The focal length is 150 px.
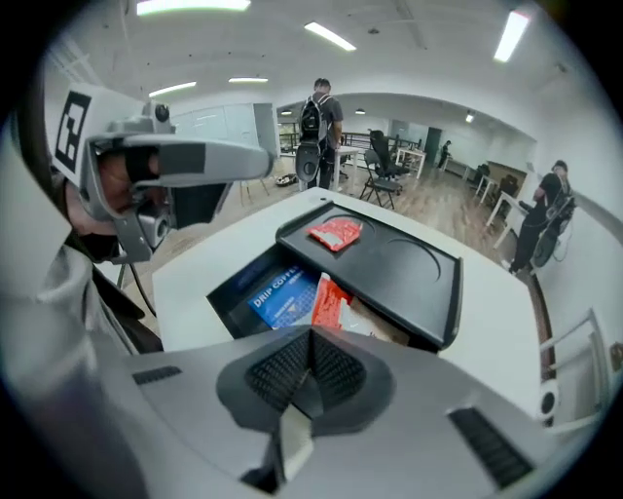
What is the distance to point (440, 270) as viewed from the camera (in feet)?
0.506

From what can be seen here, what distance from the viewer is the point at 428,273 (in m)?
0.152

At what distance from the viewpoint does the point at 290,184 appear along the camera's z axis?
288.2cm

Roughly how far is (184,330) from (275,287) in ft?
0.556

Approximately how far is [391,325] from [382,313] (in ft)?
0.066

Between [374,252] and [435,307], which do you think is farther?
[374,252]

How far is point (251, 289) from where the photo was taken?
0.698ft

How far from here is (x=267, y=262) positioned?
21.2cm

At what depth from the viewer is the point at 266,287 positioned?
213 mm

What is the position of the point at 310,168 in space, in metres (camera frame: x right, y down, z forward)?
(-0.032, -0.985, 1.577)

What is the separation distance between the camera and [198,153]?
0.220ft

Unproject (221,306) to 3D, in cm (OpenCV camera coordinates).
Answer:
(-12.7, 7.5, 17.9)

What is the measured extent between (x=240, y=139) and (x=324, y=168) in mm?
4780

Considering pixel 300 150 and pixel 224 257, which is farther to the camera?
pixel 300 150

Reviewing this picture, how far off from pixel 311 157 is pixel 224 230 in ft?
5.039

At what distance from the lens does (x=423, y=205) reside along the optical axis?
7.078 feet

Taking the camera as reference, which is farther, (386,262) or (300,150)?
(300,150)

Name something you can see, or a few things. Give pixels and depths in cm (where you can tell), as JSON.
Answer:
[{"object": "black tray", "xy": [419, 268], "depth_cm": 15.8}, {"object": "pale strip", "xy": [292, 434]}, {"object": "black box", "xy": [222, 289], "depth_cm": 16.7}]
